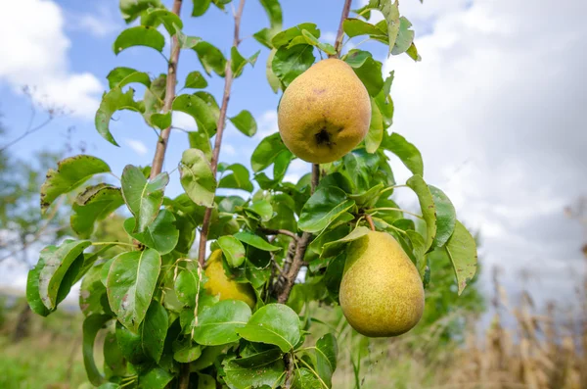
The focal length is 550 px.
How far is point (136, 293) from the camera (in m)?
0.493
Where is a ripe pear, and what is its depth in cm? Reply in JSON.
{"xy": [381, 287], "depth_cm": 49.1}
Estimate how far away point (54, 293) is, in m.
0.520
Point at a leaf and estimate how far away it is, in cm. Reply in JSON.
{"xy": [132, 285], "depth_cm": 49.9}
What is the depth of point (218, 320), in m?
0.512
